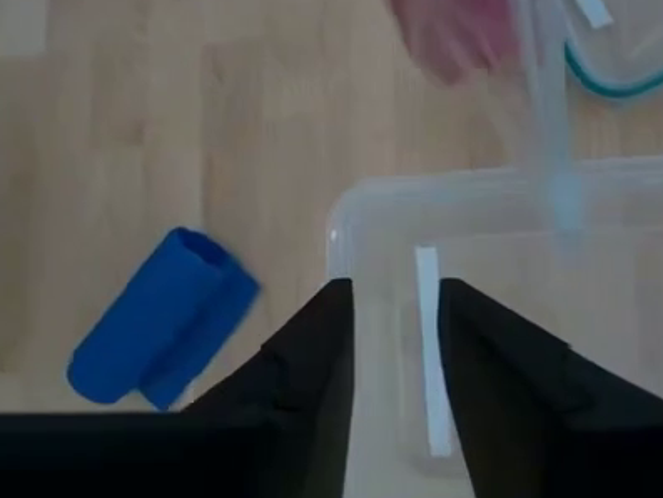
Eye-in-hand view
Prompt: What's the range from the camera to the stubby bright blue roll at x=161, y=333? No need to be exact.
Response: 32 centimetres

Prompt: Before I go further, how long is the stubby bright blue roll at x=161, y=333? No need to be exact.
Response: 11 centimetres

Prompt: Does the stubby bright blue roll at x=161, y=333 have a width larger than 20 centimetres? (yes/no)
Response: No

